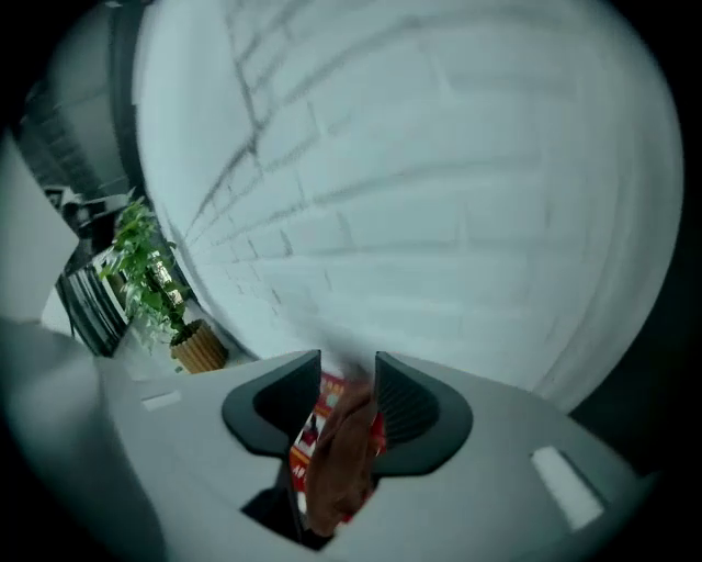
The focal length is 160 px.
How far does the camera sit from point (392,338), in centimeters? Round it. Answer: Looks like 25 cm.
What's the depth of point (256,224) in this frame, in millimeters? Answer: About 275 mm from the camera.
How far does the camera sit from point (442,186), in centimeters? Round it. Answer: 13 cm from the camera.
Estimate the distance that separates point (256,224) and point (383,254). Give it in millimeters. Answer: That's roughly 241 mm.
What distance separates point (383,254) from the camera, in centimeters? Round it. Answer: Point (383,254) sits about 19 cm away.
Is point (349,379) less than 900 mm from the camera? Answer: yes
